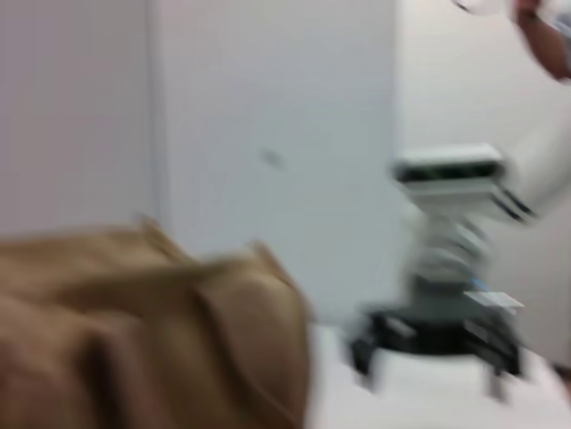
depth of the surface at 67,93: 755 mm.
measured depth of the surface at 460,389: 627 mm.
camera depth of the surface at 56,112: 736 mm.
camera range to the surface at 102,217: 844 mm.
the surface at 550,337 or the surface at 154,98 nearer camera: The surface at 154,98.
depth at the surface at 303,206: 903 mm.
est. distance the surface at 460,389 to the surface at 550,337: 1433 mm.
